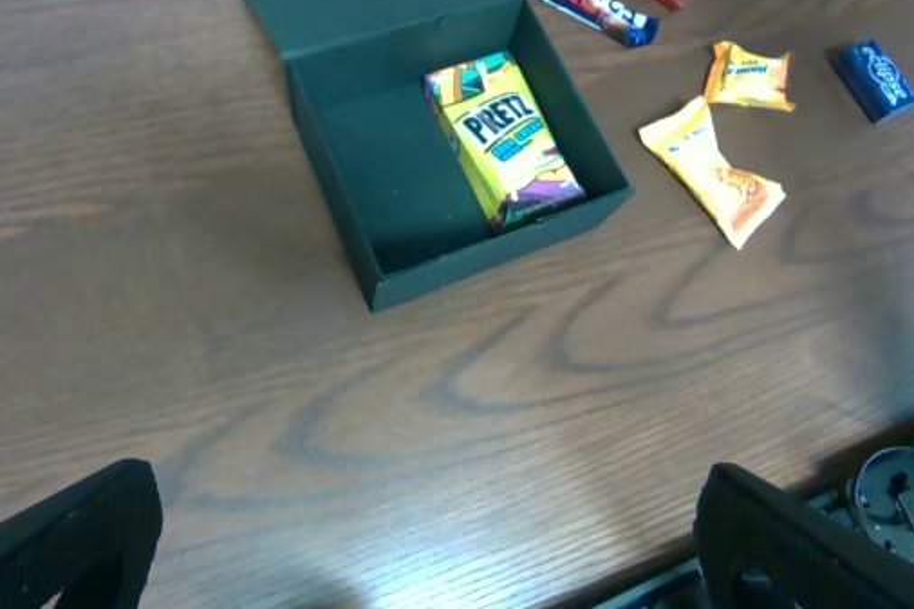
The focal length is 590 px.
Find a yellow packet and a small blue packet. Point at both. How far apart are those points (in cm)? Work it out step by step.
Yellow packet: at (737, 196), depth ≈ 49.7 cm
Small blue packet: at (878, 85), depth ≈ 54.7 cm
Offset in the image plane ≈ 19.7 cm
Depth offset = 54.7 − 49.7 = 5.0 cm
Distance = √(offset in the image plane² + depth offset²) = √(19.7² + 5.0²) = 20.3 cm
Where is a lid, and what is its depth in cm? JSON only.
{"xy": [324, 0], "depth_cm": 45.3}
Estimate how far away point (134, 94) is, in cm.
48.0
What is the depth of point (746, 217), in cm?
49.9
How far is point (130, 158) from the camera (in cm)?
46.4
